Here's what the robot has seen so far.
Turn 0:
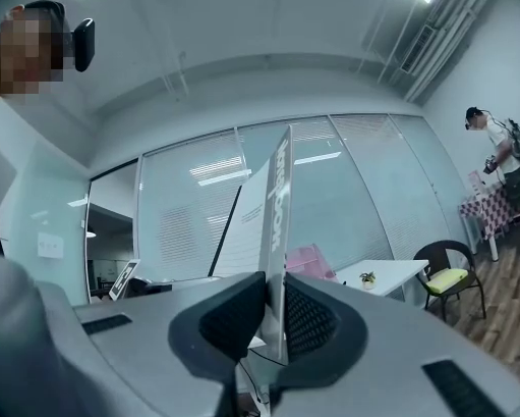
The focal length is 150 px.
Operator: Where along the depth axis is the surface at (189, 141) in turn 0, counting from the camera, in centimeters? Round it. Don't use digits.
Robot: One hundred fifty-one centimetres.
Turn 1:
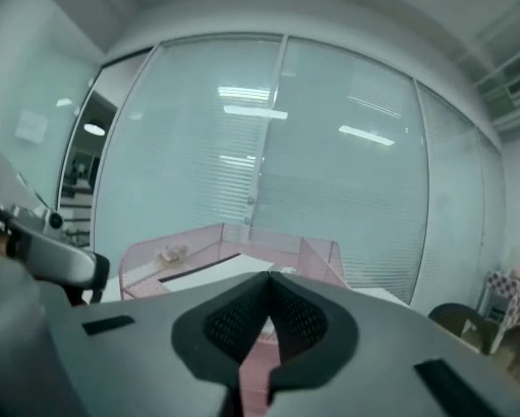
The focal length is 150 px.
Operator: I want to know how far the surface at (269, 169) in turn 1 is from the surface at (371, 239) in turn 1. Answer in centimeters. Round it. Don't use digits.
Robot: Sixty-six centimetres.
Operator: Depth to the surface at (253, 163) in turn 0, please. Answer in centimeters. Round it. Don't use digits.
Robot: One hundred forty-one centimetres.
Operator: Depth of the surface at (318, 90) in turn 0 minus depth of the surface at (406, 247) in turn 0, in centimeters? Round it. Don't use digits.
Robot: Sixty centimetres.
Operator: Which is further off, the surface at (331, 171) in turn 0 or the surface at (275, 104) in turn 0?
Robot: The surface at (275, 104) in turn 0.
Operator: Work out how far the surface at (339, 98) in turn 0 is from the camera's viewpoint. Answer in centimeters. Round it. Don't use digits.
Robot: One hundred sixty-four centimetres.
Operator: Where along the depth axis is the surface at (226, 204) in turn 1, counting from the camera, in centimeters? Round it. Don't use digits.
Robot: Seventy-six centimetres.
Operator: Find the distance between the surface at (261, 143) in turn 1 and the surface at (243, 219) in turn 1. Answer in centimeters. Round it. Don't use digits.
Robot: Forty centimetres.
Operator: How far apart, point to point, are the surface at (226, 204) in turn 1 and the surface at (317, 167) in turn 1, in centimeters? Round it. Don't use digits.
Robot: Forty-nine centimetres.
